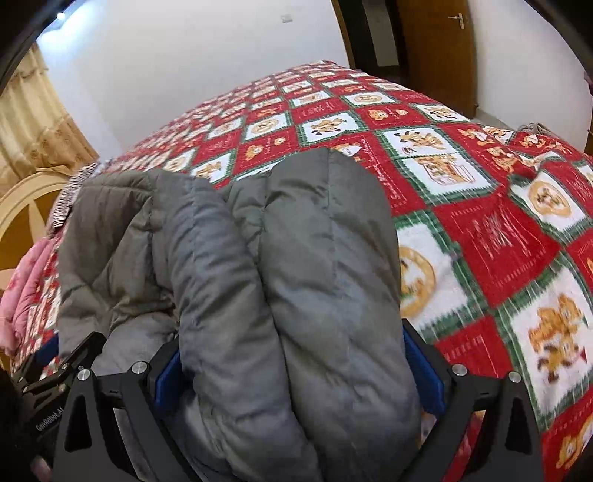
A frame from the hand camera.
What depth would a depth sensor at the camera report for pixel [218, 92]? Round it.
1.54 m
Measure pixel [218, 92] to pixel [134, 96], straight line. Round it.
0.85 m
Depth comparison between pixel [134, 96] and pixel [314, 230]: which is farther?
Pixel [134, 96]
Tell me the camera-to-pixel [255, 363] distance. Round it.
0.07 m
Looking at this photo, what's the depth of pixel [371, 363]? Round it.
0.07 m
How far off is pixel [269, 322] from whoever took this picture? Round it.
0.08 m
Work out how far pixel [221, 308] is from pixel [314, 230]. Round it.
0.05 m
